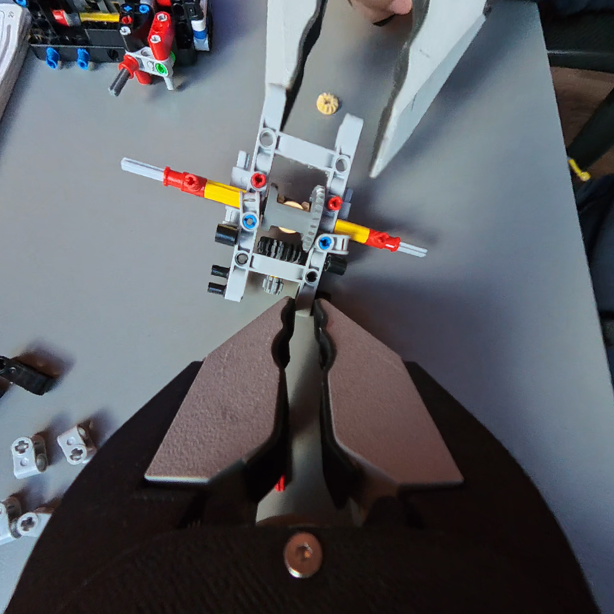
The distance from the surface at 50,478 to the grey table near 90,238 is 10.9 centimeters.
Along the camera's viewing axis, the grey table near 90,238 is 16.1 centimeters out.
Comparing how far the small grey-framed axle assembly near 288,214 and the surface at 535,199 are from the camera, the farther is the surface at 535,199.
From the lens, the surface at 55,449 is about 12.8 centimeters away.
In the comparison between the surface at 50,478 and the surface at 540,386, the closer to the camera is the surface at 50,478.
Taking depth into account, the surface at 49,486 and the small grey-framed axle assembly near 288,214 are 14.7 centimeters apart.
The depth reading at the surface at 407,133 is 14.5 centimeters.
